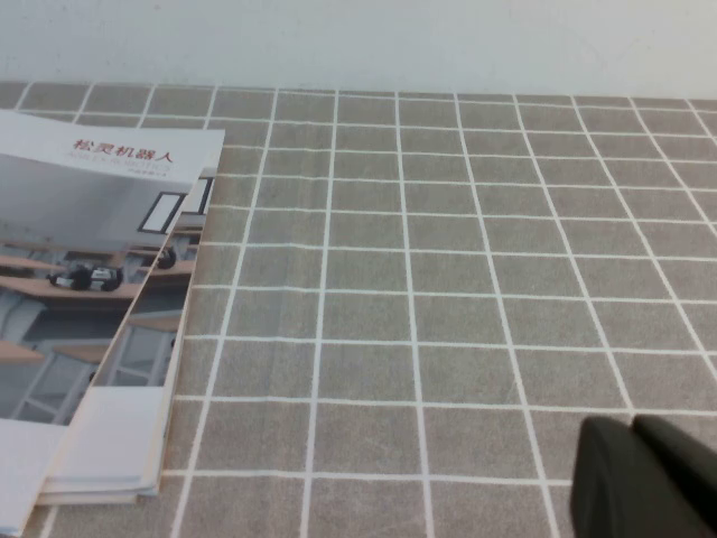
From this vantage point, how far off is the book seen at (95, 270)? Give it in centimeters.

Somewhere near 36.7 centimeters.

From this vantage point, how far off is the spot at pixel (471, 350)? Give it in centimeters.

Somewhere near 34.3 centimeters.

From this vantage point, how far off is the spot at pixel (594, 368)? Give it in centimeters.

Somewhere near 33.9 centimeters.

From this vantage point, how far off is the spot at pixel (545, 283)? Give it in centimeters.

Somewhere near 38.5 centimeters.

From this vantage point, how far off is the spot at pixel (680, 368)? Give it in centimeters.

Somewhere near 34.3 centimeters.

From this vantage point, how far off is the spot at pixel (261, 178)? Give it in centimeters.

Somewhere near 44.6 centimeters.

